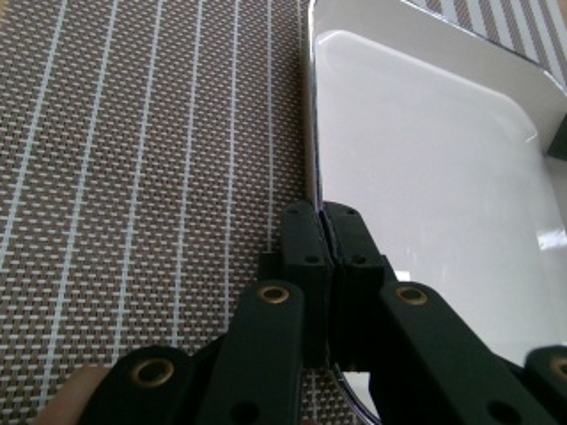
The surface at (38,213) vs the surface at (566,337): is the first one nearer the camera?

yes

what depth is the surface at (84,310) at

3.4 inches

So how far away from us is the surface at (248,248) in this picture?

4.2 inches

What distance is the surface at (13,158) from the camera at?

3.5 inches

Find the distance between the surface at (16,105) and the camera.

3.7 inches

